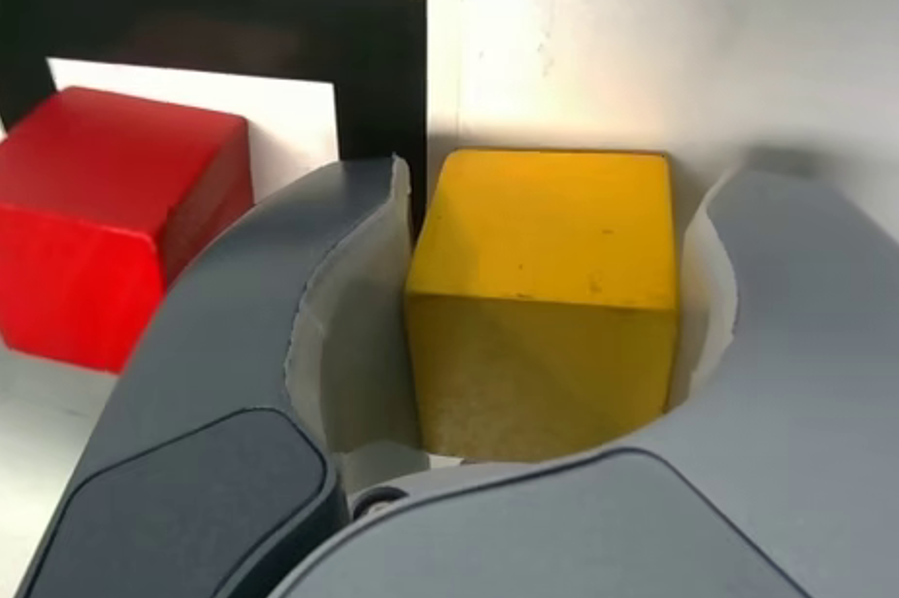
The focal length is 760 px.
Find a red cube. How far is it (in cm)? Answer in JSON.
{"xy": [80, 216], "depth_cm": 12.5}
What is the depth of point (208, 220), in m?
0.14
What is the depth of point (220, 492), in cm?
6.8
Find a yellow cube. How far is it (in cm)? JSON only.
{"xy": [542, 282], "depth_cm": 11.1}
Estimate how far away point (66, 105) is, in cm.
15.1
